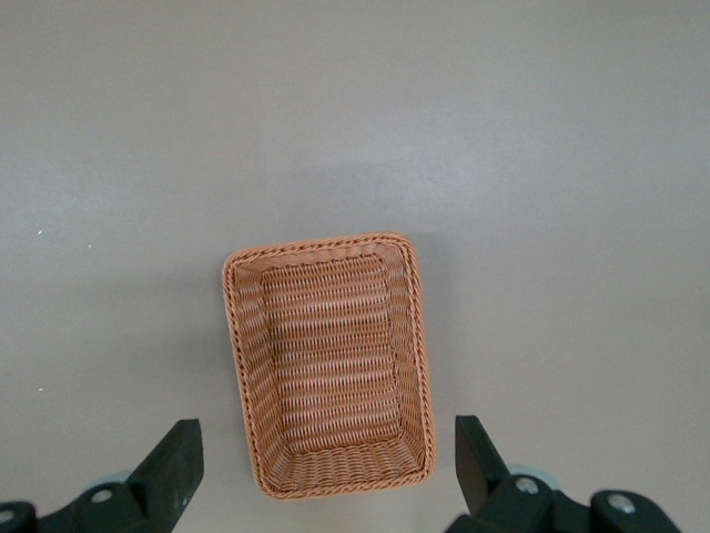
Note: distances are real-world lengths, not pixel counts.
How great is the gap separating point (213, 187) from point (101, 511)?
528mm

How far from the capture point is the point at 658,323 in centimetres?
60.0

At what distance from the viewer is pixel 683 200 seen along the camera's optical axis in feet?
1.90

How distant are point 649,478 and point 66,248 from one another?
0.90 meters

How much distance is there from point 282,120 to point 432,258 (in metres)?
0.27

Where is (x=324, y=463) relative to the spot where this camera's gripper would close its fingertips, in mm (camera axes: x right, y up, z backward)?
(-34, -205, -416)

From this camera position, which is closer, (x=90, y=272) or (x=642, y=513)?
(x=642, y=513)

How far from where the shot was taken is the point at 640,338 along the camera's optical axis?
23.70 inches

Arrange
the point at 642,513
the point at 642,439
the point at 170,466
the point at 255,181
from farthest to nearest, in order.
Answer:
1. the point at 642,439
2. the point at 255,181
3. the point at 170,466
4. the point at 642,513

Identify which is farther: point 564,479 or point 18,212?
point 564,479

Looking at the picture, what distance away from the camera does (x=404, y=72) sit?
1.842 feet

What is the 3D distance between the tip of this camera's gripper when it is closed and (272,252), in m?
0.39

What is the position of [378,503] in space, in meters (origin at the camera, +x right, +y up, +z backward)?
(0.031, -0.345, -0.626)

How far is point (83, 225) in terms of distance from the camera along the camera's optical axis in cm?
58.6

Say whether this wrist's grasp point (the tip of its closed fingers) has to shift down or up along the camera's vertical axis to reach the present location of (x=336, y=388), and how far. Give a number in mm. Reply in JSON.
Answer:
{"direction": "down", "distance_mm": 107}

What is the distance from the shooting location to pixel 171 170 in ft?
1.89

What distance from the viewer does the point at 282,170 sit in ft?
1.89

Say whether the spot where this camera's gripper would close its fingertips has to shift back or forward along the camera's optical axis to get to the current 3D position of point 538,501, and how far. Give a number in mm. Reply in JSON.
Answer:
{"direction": "back", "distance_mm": 66}

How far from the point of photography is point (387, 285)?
0.58 metres

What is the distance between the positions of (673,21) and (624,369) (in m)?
0.47

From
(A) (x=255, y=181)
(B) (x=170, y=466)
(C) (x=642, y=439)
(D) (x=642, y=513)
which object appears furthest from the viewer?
(C) (x=642, y=439)

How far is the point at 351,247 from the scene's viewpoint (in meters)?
0.53

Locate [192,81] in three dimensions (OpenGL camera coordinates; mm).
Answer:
(-219, 247, -564)

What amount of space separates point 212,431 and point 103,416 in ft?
0.52

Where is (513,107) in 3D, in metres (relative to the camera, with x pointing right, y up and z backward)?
(0.206, 0.213, -0.566)

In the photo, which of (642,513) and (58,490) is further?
(58,490)

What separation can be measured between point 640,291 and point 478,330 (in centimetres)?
23.2
